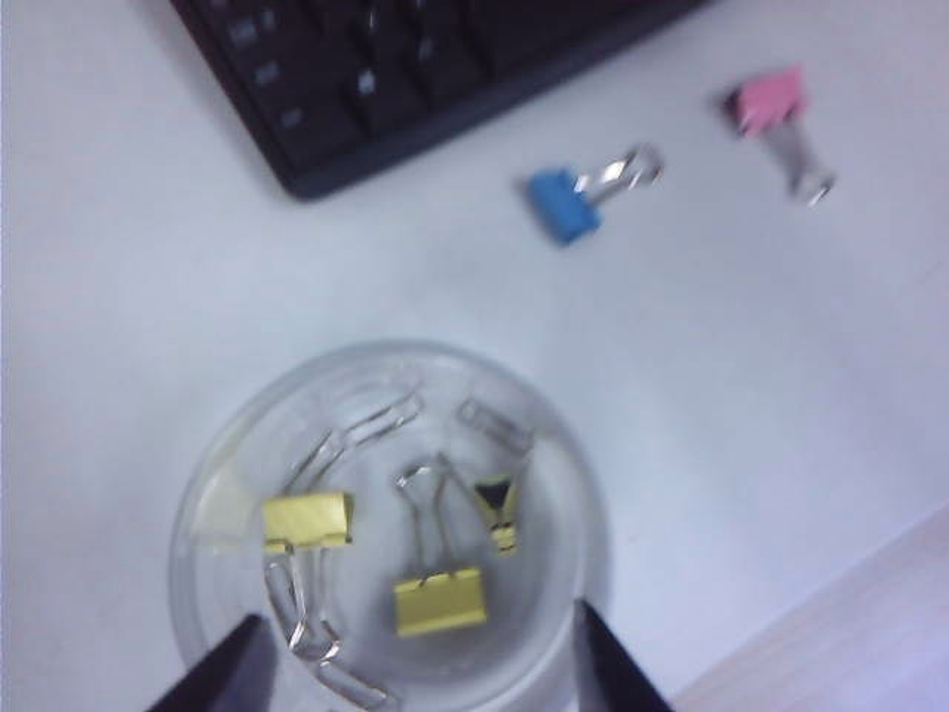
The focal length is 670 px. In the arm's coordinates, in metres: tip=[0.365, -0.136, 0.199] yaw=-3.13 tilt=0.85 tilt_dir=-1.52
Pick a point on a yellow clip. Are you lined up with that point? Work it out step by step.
Yellow clip: pixel (318, 518)
Spot straight below the gripper: (468, 611)
Gap right in the image: about -0.046 m
Gap up in the image: about 0.026 m
Image right, in the arm's axes = (cos(yaw), sin(yaw)) = (cos(-3.13), sin(-3.13)) = (-1.000, -0.012)
Image up, in the arm's axes = (-sin(yaw), cos(yaw)) = (0.012, -1.000)
Move = gap right * image right + gap up * image up = -0.046 * (-1.000, -0.012) + 0.026 * (0.012, -1.000) = (0.046, -0.025) m
New position = tip + move = (0.365, -0.136) + (0.046, -0.025) = (0.411, -0.161) m
Distance to move = sqrt(0.046^2 + (-0.025)^2) = 0.052 m
Lined up (within 0.02 m)? 0.052 >= 0.02, so no
